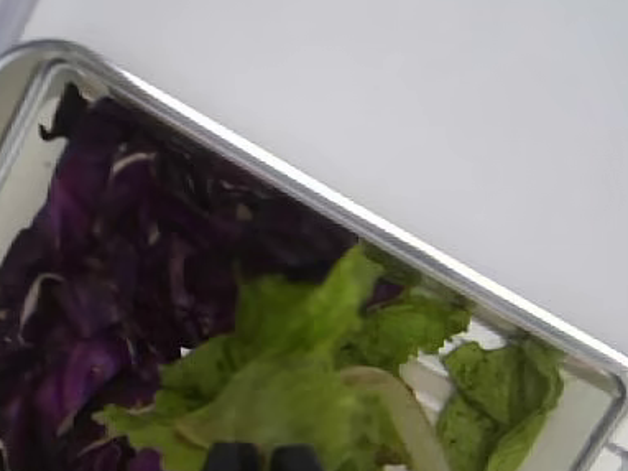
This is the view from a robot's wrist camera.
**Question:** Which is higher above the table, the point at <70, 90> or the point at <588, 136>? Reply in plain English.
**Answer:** The point at <70, 90> is higher.

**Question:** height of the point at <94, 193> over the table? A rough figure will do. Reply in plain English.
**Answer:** It's 2 centimetres up.

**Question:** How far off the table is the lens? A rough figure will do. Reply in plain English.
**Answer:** It's 27 centimetres up.

